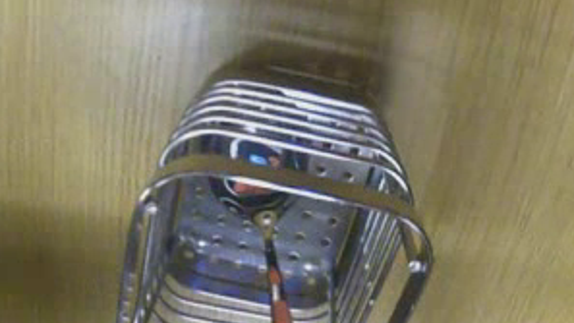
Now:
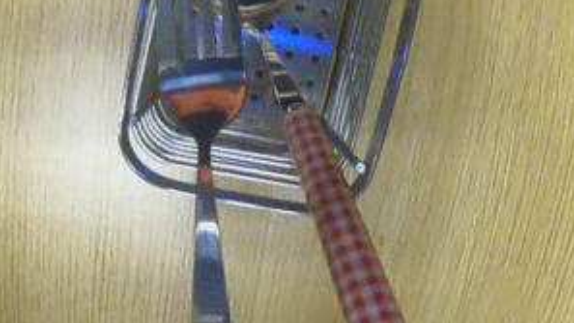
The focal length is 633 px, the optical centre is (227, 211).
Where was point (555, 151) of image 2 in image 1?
out of view
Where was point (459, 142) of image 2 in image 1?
[481, 279]
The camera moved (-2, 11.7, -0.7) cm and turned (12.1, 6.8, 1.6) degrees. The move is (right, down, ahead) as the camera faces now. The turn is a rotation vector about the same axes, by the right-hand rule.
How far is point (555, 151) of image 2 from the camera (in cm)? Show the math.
Same point in image 1: out of view, so can't triangulate
Depth by eye ≈ 25.7 cm
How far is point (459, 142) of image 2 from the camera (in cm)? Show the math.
Same point in image 1: (481, 279)
Lens distortion: too large to triangulate
Depth by eye ≈ 25.7 cm
